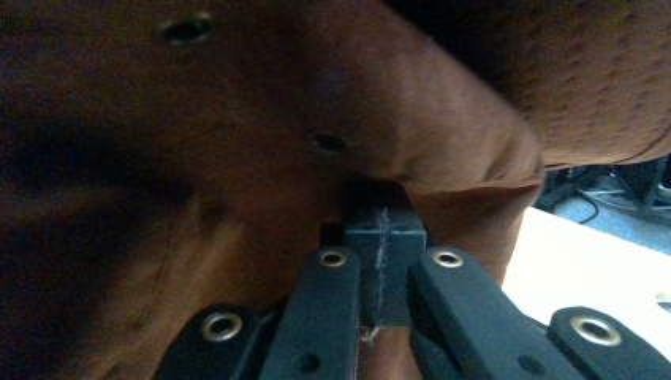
Measured from the camera, the point at [587, 178] sits behind the point at [424, 54] by 172 cm.
Measured from the camera, the point at [648, 230] sits behind the point at [396, 190] by 135 cm.
